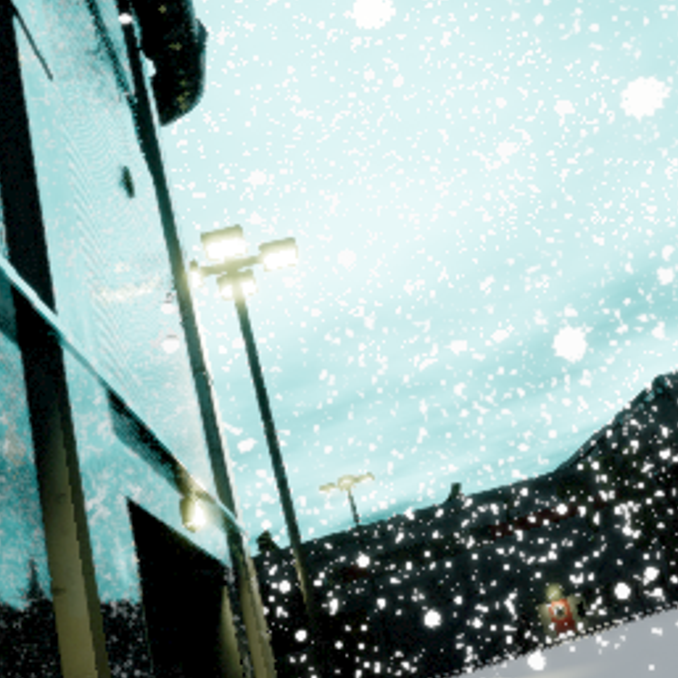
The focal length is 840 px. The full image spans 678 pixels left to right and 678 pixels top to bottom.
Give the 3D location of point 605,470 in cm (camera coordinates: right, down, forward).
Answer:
(1984, 966, 6154)

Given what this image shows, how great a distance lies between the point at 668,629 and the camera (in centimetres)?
4094

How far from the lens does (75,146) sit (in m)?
8.06

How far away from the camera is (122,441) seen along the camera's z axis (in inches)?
273

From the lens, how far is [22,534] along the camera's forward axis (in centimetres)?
421

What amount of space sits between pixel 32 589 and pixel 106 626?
1.61ft

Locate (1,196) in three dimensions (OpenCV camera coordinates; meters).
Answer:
(-2.02, -0.87, 5.22)

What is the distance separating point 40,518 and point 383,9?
10.1 ft

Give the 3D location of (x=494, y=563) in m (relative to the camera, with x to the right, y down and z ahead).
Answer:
(11.18, 15.78, 59.72)

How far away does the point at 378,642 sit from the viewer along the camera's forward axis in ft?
190

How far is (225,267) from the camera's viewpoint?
50.8 feet

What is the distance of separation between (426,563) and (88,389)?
57336 mm

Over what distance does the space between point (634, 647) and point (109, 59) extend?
33.9 meters

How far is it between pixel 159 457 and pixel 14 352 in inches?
120

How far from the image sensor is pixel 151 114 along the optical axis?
1493 cm

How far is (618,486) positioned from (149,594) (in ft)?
191

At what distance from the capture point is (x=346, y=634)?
48268 mm

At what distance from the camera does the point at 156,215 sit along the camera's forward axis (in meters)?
13.7
